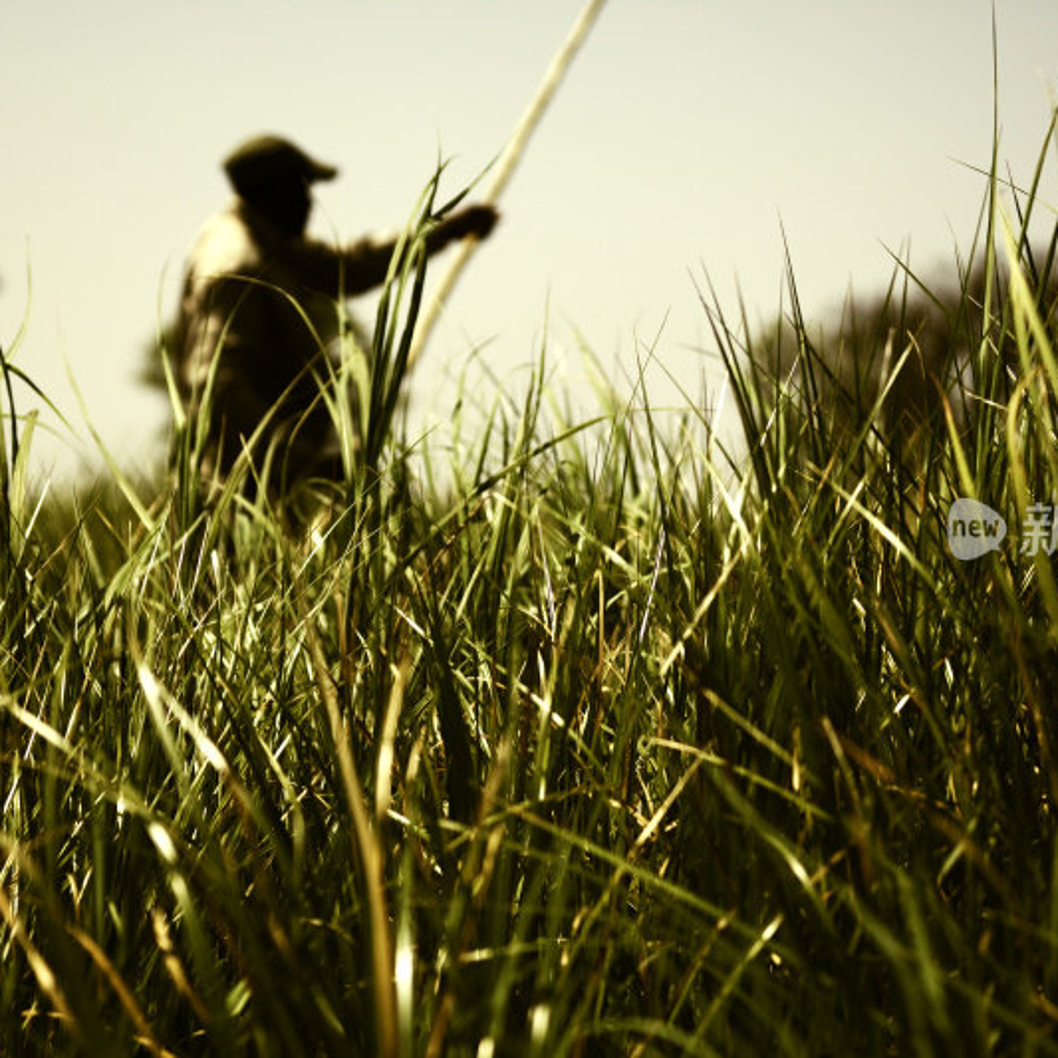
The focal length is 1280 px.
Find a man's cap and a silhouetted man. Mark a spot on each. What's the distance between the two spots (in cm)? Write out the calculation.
Man's cap: pixel (272, 165), depth ≈ 311.9 cm
Silhouetted man: pixel (274, 314), depth ≈ 313.1 cm
Offset across the image ≈ 36.0 cm
Depth offset = 313.1 - 311.9 = 1.2 cm
Distance = sqrt(offset across the image^2 + depth offset^2) = sqrt(36.0^2 + 1.2^2) = 36.0 cm
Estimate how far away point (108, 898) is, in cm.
112.0
